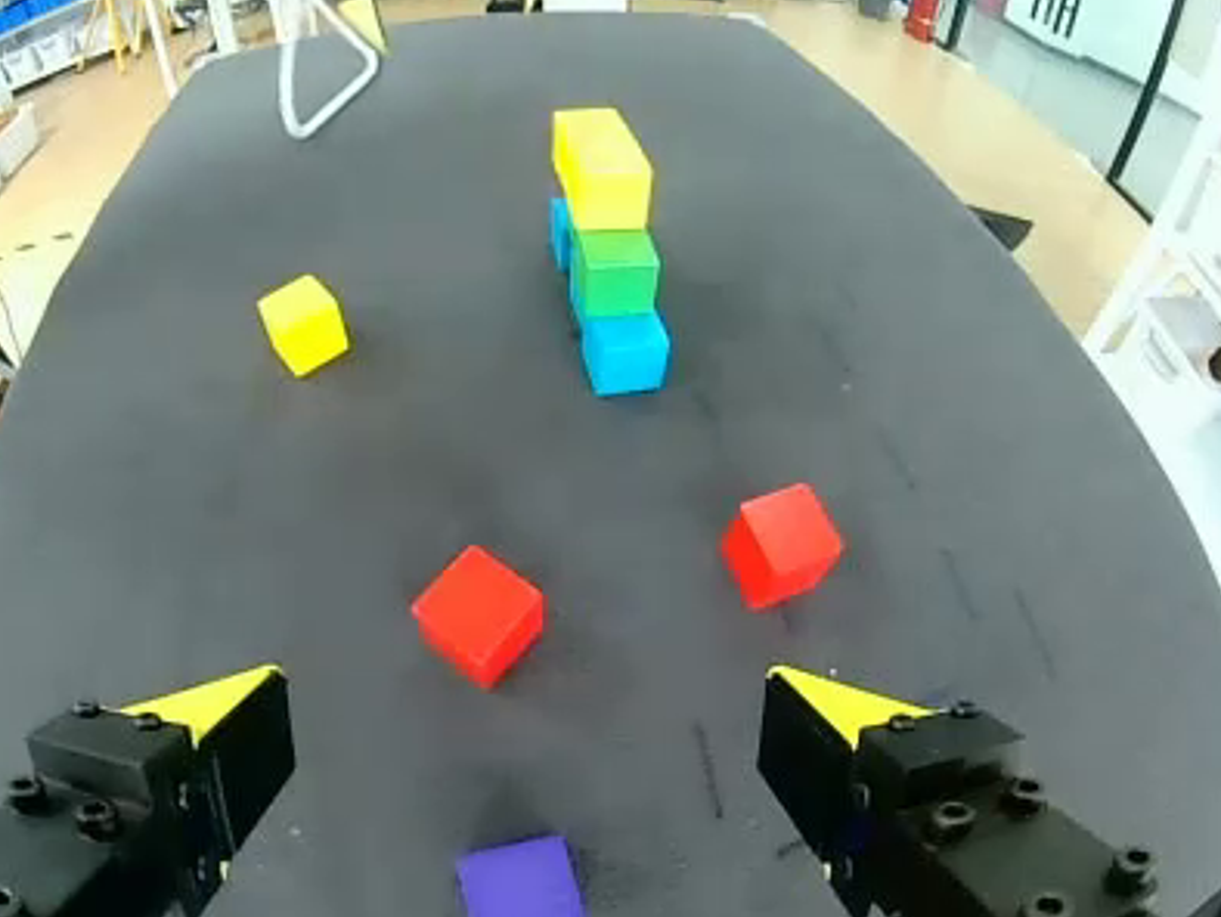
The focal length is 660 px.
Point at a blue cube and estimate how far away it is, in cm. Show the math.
Location: (624, 348)
Edges: (583, 357), (667, 352)
Apparent size = √((667 - 583)² + (357 - 352)²) = 84 px
True size ≈ 3.6 cm
Depth = focal length · true size / apparent size = 660 · 3.6 / 84 = 28.3 cm
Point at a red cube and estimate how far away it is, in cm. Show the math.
Location: (478, 611)
Edges: (441, 655), (520, 576)
Apparent size = √((520 - 441)² + (655 - 576)²) = 112 px
True size ≈ 3.5 cm
Depth = focal length · true size / apparent size = 660 · 3.5 / 112 = 20.6 cm
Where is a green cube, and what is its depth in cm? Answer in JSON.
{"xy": [615, 267], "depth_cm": 25.6}
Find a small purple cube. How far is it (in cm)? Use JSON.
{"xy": [519, 890], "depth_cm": 14.6}
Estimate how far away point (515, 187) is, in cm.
39.5
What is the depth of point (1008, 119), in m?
2.494
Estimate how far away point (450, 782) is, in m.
0.192
